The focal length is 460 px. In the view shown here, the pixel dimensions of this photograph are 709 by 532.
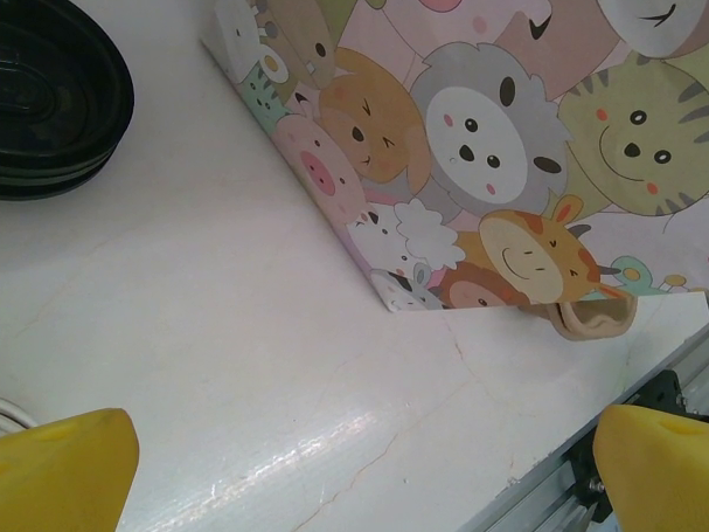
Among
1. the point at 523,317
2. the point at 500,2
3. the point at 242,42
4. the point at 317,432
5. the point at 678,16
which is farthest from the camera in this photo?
the point at 523,317

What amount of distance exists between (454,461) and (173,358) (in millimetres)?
212

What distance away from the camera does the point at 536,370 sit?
0.390 m

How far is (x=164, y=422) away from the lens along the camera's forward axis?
23.4 cm

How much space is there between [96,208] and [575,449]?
0.417 m

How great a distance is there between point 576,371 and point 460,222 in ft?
0.940

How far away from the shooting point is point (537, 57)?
14.1 centimetres

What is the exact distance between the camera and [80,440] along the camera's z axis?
0.079 m

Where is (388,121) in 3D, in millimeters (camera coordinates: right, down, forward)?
(15, -63, 198)

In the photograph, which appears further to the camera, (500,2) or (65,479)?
(500,2)

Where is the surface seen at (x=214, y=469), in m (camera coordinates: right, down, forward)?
(-0.074, 0.108, 0.244)

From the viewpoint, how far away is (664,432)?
3.02 inches

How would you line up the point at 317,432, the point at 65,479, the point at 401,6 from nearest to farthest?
the point at 65,479, the point at 401,6, the point at 317,432

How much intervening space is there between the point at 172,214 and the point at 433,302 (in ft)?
0.505

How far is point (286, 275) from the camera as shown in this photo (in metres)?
0.279

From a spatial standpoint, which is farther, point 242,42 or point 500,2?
point 242,42

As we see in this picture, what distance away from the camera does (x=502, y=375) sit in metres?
0.368

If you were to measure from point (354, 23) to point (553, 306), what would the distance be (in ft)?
0.810

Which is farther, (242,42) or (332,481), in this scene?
(332,481)

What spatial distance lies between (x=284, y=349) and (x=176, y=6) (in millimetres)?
208

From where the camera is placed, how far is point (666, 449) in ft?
0.241

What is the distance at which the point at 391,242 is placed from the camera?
257 millimetres

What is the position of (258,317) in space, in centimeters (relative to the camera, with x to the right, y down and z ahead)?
(-5.5, 3.0, 26.6)
